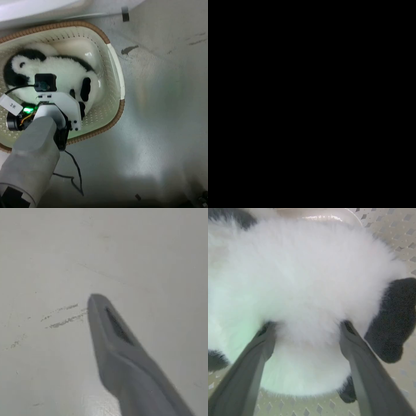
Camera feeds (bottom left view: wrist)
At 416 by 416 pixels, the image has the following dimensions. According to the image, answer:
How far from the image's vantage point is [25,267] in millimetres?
430

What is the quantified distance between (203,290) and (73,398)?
22.2 centimetres

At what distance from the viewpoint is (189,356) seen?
0.404 meters

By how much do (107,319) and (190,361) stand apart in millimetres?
320

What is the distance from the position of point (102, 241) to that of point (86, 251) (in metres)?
0.029

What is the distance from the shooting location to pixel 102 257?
1.456 ft

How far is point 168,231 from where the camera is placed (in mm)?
466

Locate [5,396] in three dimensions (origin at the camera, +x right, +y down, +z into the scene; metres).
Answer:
(-0.122, 0.107, 0.365)

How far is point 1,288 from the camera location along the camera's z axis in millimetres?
415

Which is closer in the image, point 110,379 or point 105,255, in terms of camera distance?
point 110,379

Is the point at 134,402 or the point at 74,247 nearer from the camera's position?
the point at 134,402

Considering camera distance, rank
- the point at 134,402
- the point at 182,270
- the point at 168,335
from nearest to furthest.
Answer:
the point at 134,402 → the point at 168,335 → the point at 182,270

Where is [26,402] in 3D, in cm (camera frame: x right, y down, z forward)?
(-9.5, 11.2, 36.6)

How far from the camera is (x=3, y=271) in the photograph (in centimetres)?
42.4

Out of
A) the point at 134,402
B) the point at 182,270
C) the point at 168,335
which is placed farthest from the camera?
the point at 182,270

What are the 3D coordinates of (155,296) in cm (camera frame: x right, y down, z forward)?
(6.5, -2.2, 42.9)

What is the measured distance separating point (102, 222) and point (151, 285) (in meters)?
0.124

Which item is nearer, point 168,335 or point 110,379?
point 110,379

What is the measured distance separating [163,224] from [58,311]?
0.206 metres

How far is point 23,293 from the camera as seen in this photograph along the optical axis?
16.34 inches

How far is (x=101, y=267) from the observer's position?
1.440 feet

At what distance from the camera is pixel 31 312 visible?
0.406 m

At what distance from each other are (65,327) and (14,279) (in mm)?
106
